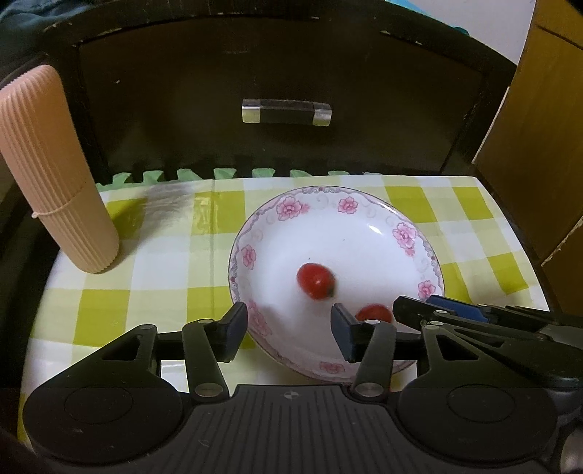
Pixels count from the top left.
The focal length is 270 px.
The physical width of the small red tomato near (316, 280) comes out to 3.5 cm.
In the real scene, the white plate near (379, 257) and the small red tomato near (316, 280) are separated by 7.2 cm, point to point.
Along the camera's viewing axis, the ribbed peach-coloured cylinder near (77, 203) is 15.2 cm out.
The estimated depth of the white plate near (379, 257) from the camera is 24.8 cm.
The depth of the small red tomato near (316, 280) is 21.6 cm.
